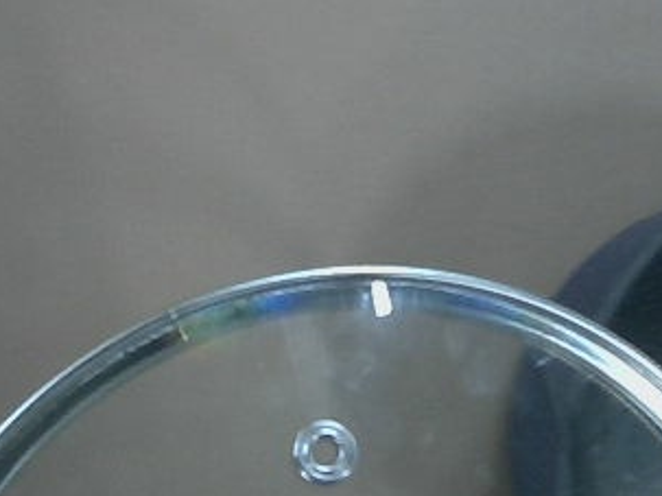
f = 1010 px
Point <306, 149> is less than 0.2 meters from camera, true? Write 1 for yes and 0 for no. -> 0
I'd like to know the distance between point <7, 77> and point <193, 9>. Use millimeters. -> 60 millimeters
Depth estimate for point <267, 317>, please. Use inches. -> 8.1 inches
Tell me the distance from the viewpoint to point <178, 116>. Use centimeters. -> 30.7 centimeters
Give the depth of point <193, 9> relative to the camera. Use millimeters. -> 310 millimeters
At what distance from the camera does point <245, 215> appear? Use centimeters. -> 30.5 centimeters
